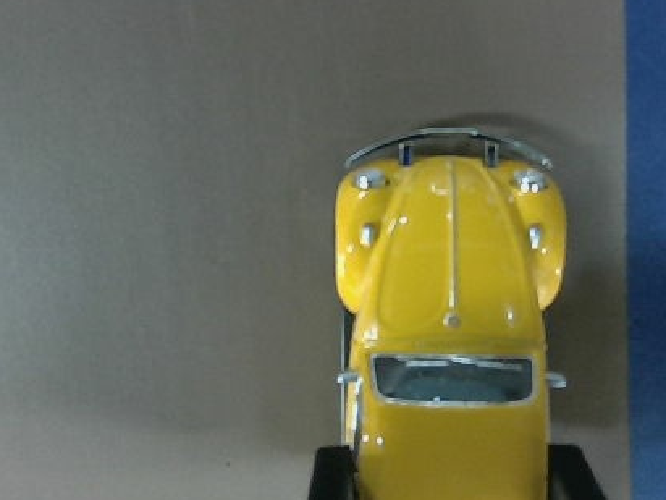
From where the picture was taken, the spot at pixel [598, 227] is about 170 mm away.
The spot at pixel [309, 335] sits 179 mm from the camera.
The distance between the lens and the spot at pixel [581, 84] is 165 mm.
